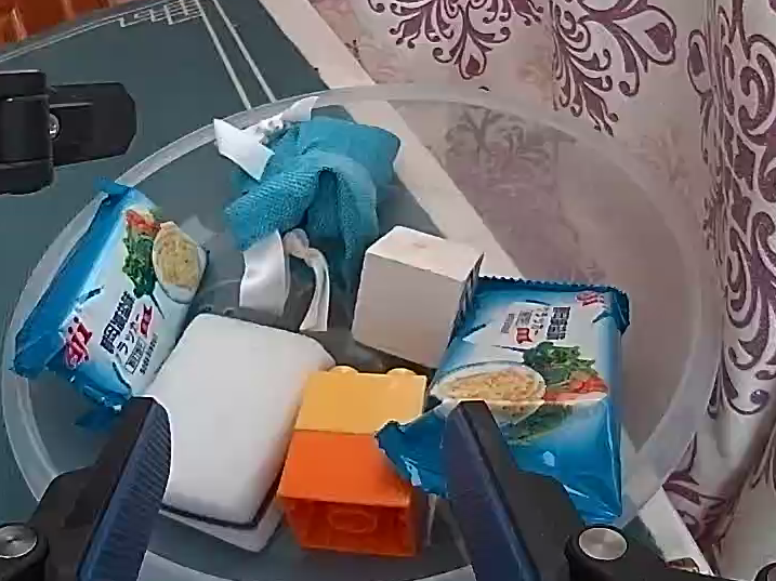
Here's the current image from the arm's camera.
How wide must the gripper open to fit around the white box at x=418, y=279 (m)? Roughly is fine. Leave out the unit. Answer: 0.03
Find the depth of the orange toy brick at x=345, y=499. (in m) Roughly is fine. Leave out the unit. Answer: 0.14
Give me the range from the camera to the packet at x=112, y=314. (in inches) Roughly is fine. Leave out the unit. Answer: 8
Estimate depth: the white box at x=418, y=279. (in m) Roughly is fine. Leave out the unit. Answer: 0.19
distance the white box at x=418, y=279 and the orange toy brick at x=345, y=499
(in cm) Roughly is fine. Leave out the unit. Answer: 7
